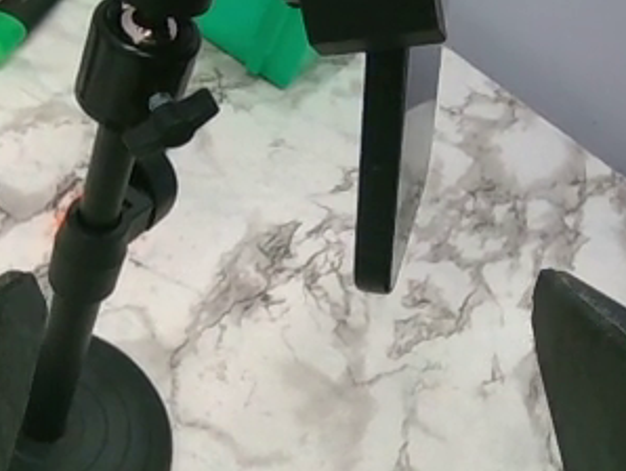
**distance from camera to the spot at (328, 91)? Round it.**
The depth is 0.60 m.

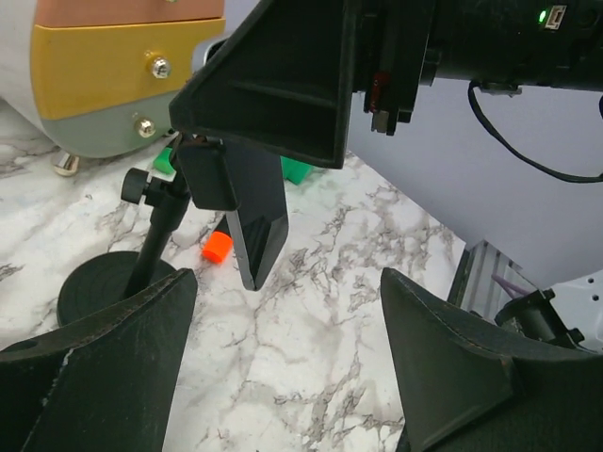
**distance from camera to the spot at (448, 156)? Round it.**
The depth is 0.68 m.

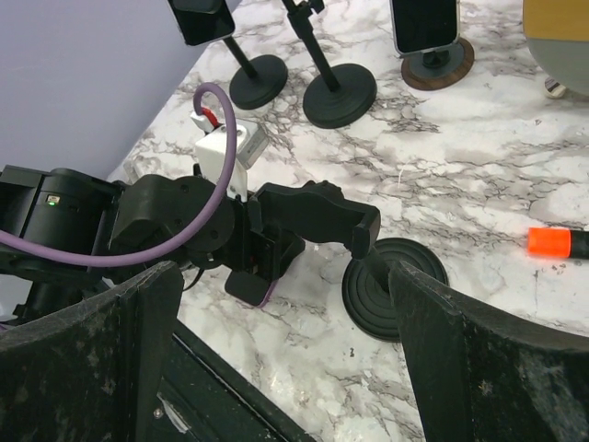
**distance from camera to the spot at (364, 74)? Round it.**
The depth is 0.52 m.

